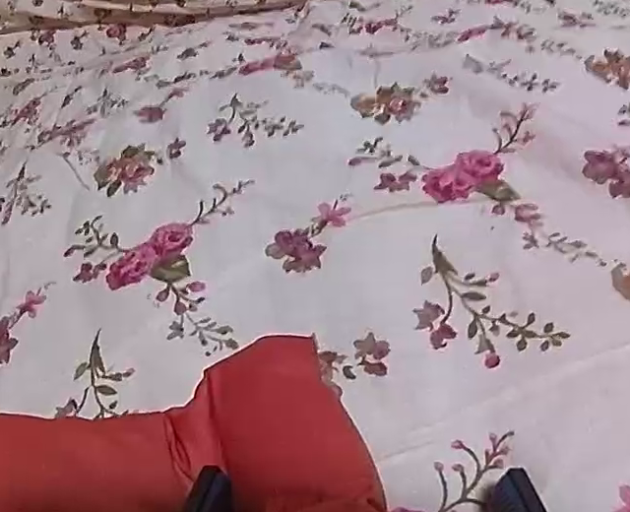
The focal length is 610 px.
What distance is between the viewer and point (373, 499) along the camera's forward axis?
11.1cm

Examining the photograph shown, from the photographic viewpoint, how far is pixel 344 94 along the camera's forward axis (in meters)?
0.236

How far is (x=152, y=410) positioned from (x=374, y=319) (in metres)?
0.062

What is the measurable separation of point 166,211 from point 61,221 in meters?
0.045

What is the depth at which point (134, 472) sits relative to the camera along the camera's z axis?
4.68 inches

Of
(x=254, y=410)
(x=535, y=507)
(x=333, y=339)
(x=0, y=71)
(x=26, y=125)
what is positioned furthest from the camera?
(x=0, y=71)

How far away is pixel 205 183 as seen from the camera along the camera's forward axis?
20.9 cm

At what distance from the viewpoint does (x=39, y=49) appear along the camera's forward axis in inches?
27.98

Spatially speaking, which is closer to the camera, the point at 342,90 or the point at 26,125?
the point at 342,90

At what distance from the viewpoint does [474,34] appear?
264 mm

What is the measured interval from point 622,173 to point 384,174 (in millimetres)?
78

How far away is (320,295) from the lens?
16.4 cm

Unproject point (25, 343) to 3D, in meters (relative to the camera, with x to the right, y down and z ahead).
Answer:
(-0.092, 0.025, 0.175)

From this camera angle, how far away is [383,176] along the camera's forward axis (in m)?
0.195

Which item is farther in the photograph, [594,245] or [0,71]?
[0,71]

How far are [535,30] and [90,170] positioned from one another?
0.203m

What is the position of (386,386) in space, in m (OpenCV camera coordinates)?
(0.017, 0.031, 0.140)

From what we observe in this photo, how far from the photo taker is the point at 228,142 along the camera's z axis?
0.733 feet

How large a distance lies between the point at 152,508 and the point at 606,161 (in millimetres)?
169

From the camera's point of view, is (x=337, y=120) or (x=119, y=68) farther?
(x=119, y=68)

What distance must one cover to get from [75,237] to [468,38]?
18.7 centimetres

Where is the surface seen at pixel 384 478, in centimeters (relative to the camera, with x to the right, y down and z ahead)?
(1.5, 4.7, 12.3)

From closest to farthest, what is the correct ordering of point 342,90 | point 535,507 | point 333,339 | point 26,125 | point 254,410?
point 535,507 → point 254,410 → point 333,339 → point 342,90 → point 26,125
